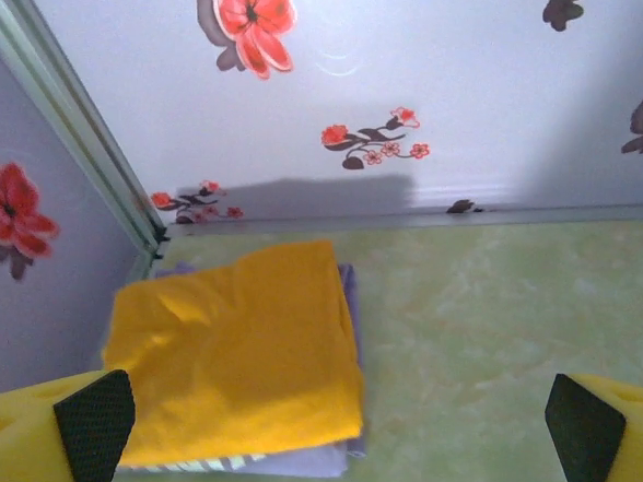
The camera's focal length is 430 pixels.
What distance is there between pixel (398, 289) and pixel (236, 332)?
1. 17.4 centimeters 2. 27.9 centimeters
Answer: 1. 17.4 centimeters
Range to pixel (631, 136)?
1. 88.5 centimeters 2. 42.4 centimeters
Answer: 2. 42.4 centimeters
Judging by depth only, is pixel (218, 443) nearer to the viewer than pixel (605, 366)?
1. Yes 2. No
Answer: 1. Yes
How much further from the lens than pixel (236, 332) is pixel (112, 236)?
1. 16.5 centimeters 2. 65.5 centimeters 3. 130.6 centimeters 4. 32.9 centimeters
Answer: 1. 16.5 centimeters
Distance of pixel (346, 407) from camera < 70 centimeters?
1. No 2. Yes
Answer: 2. Yes
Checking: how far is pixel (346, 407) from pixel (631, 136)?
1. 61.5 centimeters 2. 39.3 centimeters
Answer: 2. 39.3 centimeters
